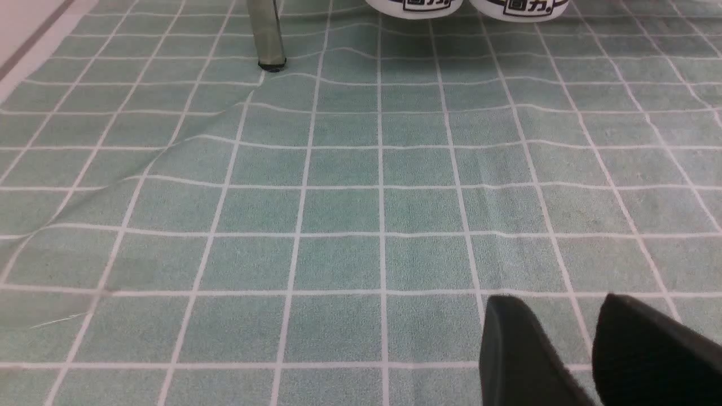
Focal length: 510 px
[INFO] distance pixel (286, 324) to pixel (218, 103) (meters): 0.202
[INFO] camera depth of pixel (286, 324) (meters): 0.253
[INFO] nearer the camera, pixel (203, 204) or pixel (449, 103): pixel (203, 204)
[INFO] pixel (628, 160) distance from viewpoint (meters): 0.334
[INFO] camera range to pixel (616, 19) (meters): 0.461
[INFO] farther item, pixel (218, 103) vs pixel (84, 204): pixel (218, 103)
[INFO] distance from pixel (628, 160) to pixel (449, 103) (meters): 0.127
